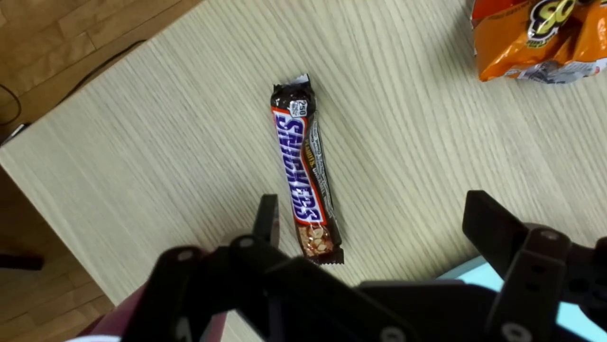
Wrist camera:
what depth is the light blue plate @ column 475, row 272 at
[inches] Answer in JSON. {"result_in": 10.5}
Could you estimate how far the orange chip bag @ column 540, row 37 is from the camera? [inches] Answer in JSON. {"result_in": 6.9}
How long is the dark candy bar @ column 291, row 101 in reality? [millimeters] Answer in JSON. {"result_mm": 130}
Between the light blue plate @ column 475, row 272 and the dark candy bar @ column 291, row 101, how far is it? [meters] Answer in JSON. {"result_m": 0.189}
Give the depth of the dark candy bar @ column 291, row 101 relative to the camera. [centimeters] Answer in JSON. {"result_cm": 22.4}
